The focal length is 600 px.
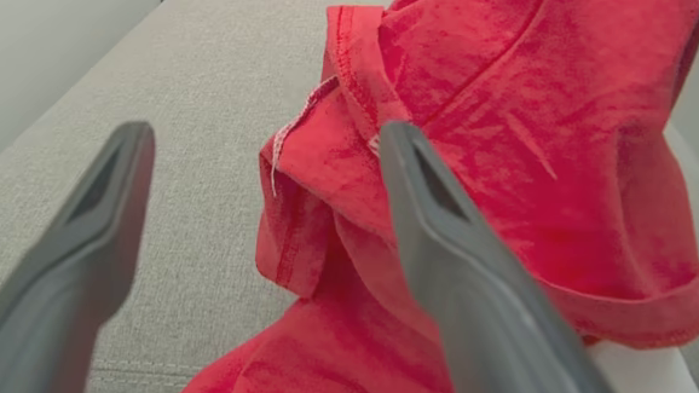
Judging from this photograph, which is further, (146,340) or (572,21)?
(146,340)

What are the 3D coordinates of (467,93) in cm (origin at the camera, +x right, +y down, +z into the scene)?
(3.7, -3.2, 18.7)

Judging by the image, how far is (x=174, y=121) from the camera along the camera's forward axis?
0.440m

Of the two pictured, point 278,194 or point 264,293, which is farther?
point 264,293

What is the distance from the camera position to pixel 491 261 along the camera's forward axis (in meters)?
0.079

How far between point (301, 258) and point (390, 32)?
9.5cm

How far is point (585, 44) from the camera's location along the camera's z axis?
171 mm

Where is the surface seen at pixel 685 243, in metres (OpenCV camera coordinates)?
(0.096, 0.013, 0.184)

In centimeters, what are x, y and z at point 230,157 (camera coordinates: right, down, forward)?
(-7.9, -2.6, 39.4)

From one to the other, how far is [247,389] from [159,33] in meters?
0.514

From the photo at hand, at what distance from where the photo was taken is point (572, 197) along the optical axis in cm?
17.3

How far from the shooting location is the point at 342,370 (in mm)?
238

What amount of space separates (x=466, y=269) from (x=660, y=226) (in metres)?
0.126

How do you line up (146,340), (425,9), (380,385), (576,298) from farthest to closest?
1. (146,340)
2. (380,385)
3. (425,9)
4. (576,298)

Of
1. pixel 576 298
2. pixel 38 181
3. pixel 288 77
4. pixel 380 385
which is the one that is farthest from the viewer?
pixel 288 77

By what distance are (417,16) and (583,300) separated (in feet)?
0.334

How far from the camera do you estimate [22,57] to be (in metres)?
0.875

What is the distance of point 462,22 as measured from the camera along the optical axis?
0.191 m

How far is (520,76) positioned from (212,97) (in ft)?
1.081

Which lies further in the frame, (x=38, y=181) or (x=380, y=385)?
(x=38, y=181)

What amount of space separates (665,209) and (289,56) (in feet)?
1.262

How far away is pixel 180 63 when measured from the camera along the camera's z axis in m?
0.534

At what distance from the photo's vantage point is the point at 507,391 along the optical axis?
69 millimetres
